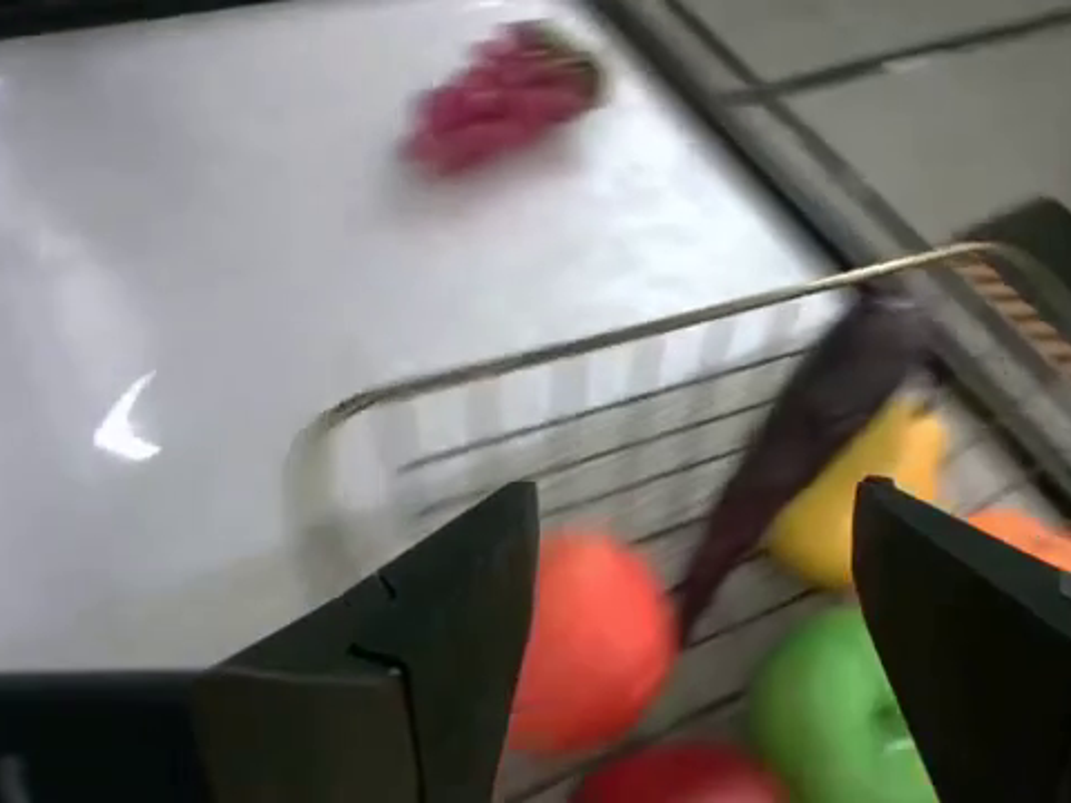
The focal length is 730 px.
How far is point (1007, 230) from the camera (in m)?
1.82
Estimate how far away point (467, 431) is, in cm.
34.5
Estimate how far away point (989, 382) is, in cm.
41.6
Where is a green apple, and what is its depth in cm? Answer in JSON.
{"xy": [833, 739], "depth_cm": 23.3}
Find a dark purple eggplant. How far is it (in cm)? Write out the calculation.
Position in the image: (857, 366)
Opposite edges: (689, 564), (911, 302)
Size in the image = sqrt((911 - 689)^2 + (564 - 302)^2) = 343 px
Actual size ≈ 12.8 cm
Depth = focal length * actual size / size in the image = 730 * 12.8 / 343 = 27.2 cm
